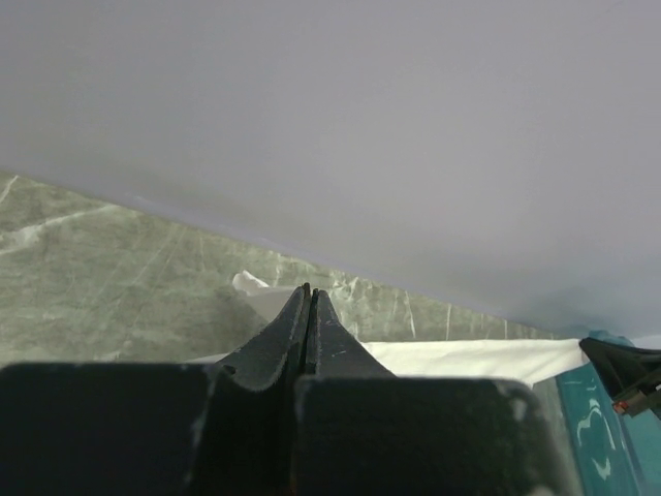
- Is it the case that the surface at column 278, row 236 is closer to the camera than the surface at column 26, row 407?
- No
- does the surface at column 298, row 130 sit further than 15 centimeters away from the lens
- Yes
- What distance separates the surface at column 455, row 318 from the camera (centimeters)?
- 57.6 centimeters
